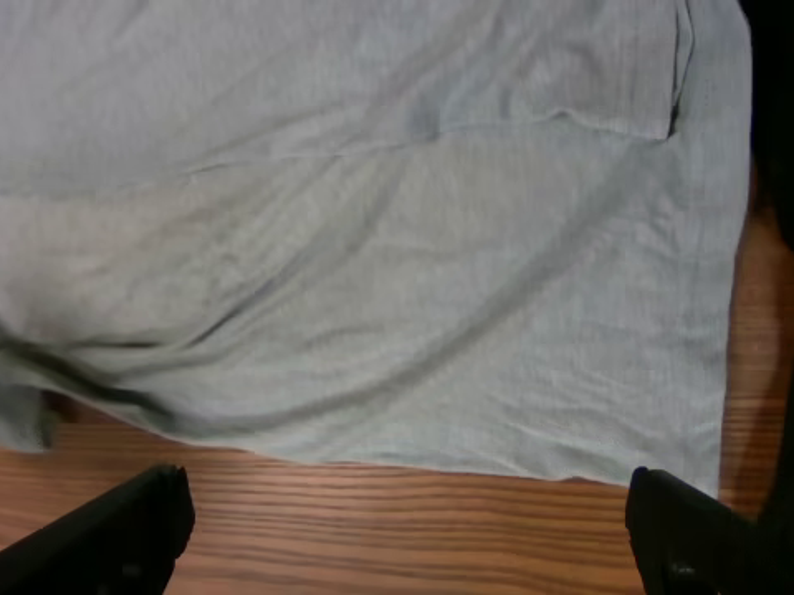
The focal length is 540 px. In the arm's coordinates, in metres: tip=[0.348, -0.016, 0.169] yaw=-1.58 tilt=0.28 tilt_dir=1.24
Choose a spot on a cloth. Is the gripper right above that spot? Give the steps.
Cloth: pixel (344, 232)
Spot straight below the gripper: (510, 248)
Gap right in the picture ~ -0.086 m
Gap up in the picture ~ 0.001 m
Picture right, in the arm's axes = (cos(yaw), sin(yaw)) = (cos(-1.58), sin(-1.58)) = (-0.009, -1.000)
Picture up, in the arm's axes = (-sin(yaw), cos(yaw)) = (1.000, -0.009)
Move = gap right * picture right + gap up * picture up = -0.086 * (-0.009, -1.000) + 0.001 * (1.000, -0.009) = (0.002, 0.086) m
New position = tip + move = (0.348, -0.016) + (0.002, 0.086) = (0.350, 0.070) m
Distance to move = sqrt(0.002**2 + 0.086**2) = 0.086 m
Lined up (within 0.02 m)? 0.086 >= 0.02, so no
